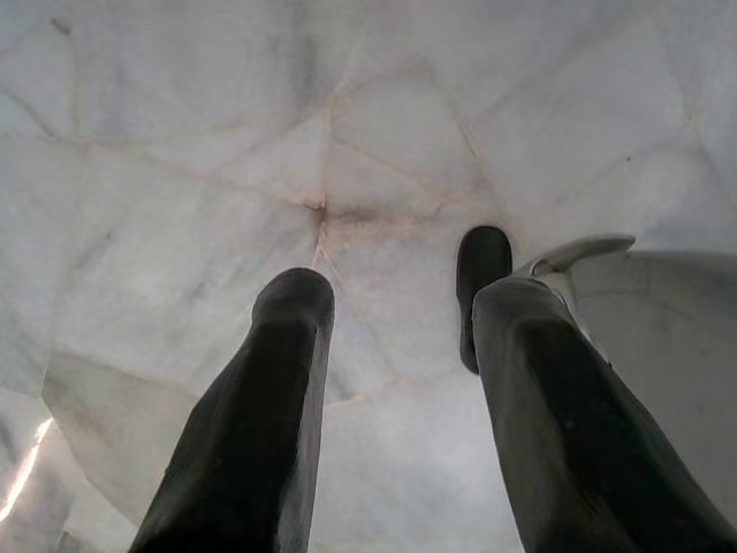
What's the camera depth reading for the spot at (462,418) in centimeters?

62.2 cm

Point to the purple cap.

The camera can't see the purple cap from here.

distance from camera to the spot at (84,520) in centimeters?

74.2 cm

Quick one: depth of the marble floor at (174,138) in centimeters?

63.5 cm

